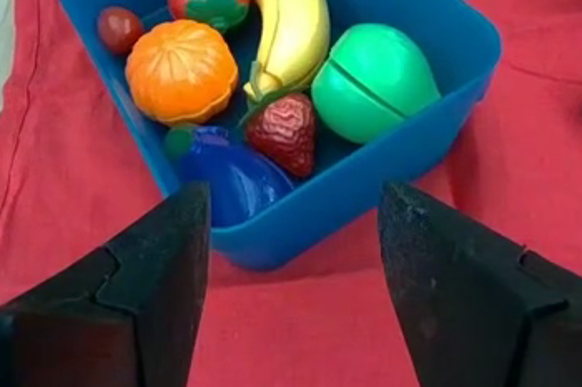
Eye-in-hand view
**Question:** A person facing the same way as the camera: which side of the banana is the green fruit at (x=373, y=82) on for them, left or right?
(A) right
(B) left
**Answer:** (A)

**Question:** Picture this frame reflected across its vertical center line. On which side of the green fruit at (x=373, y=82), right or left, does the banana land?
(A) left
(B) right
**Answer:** (B)

